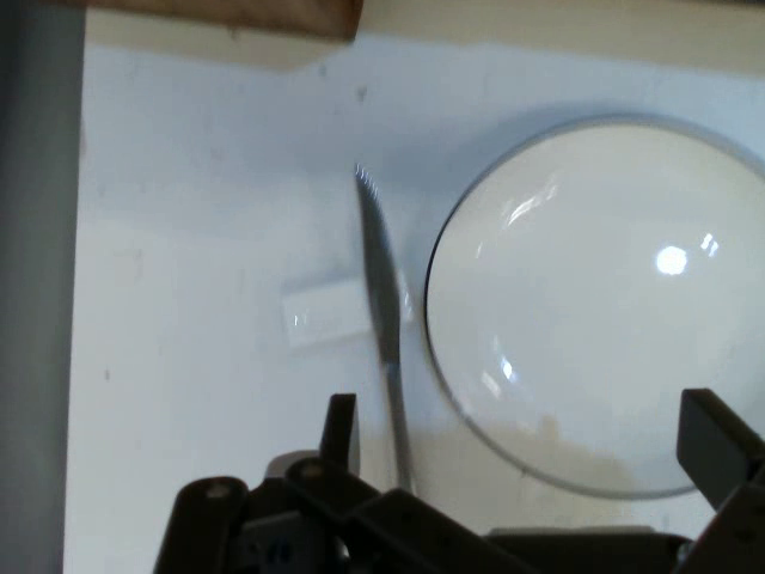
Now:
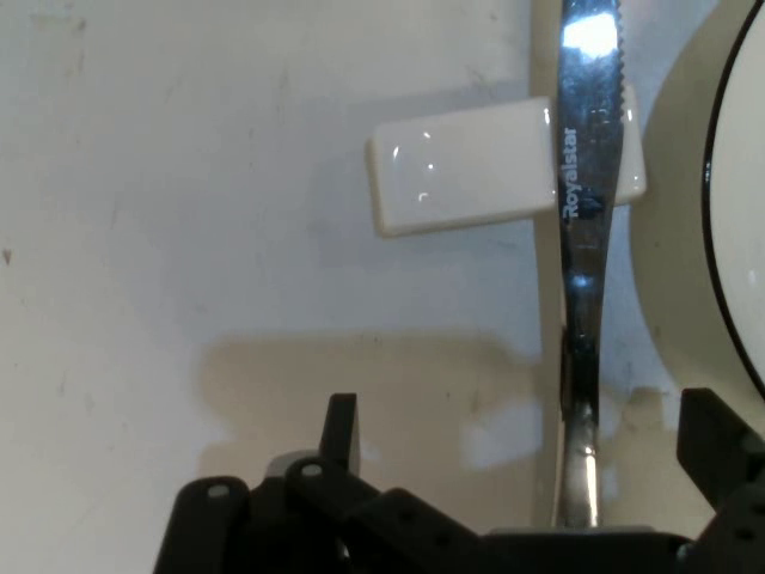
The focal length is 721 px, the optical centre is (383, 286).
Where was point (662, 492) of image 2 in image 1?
[450, 478]
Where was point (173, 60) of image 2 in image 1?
[186, 265]
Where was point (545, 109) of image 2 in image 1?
[364, 281]
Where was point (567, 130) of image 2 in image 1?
[373, 290]
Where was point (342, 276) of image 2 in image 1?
[277, 372]
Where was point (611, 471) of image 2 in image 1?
[423, 469]
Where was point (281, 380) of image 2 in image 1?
[249, 432]
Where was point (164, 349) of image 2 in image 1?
[188, 419]
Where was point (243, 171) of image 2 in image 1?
[223, 320]
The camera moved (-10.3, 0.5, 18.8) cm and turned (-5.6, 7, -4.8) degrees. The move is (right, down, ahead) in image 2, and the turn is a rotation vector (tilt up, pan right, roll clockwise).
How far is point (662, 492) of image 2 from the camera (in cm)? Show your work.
In image 1: (450, 478)
Lens distortion: small
Without the rotation = (450, 478) rotated by (5.6, -7, 4.8) degrees = (348, 405)
Parallax in x = 348 - 662 = -314 px
Pixels from centre = 348 - 383 = -35 px
Depth = (focal length * move right - pixels from centre * move ahead) / parallax = (721 * (-10.3) - (-35) * 18.8) / (-314) = (-7426.3 - (-658)) / (-314) = -6768.3 / (-314) = 21.6 cm
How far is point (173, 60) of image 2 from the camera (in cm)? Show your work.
In image 1: (186, 265)
Lens distortion: small
Without the rotation = (186, 265) rotated by (5.6, -7, 4.8) degrees = (91, 170)
Parallax in y = 170 - 60 = 110 px
Pixels from centre = 170 - 286 = -116 px
Depth = (focal length * move down - pixels from centre * move ahead) / parallax = (721 * 0.5 - (-116) * 18.8) / 110 = (360.5 - (-2180.8)) / 110 = 2541.3 / 110 = 23.1 cm
